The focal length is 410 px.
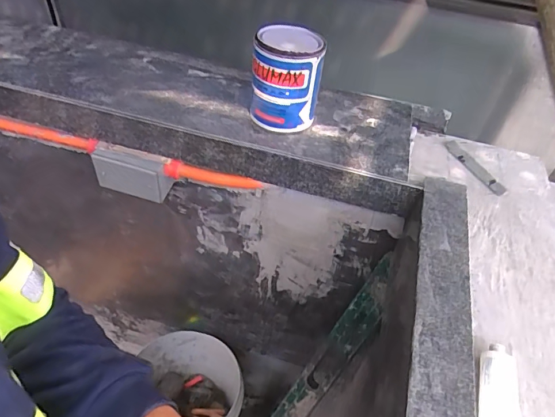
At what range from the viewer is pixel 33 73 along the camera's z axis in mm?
671

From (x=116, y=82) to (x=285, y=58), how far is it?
30.8cm

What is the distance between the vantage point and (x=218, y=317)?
3.479 feet

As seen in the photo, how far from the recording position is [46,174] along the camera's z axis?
32.92 inches

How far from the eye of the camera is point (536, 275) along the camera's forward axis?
51.2 cm

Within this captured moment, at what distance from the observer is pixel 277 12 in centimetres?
89.9

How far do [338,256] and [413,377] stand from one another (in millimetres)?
388

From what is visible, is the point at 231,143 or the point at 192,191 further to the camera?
the point at 192,191

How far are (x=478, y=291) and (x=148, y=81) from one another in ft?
1.92

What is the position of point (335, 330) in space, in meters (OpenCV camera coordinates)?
(0.111, 0.232, 0.784)

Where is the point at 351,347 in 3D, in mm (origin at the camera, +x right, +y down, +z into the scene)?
(140, 263, 784)

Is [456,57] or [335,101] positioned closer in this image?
[335,101]

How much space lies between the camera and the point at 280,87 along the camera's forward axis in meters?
0.57

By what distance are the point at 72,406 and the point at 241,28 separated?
2.430ft

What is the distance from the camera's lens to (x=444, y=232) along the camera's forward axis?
0.52 metres

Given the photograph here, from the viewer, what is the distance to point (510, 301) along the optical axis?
48.0 centimetres

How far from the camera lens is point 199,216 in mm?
788

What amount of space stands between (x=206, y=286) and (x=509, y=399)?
2.284 feet

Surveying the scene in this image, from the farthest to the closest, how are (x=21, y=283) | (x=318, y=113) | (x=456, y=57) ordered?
(x=456, y=57) → (x=318, y=113) → (x=21, y=283)

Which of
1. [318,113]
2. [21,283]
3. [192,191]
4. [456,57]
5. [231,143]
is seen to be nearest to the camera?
[21,283]

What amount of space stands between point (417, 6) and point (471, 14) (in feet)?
0.33

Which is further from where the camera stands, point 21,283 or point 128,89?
point 128,89

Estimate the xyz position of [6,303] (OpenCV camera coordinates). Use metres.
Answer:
(-0.204, 0.072, 0.312)
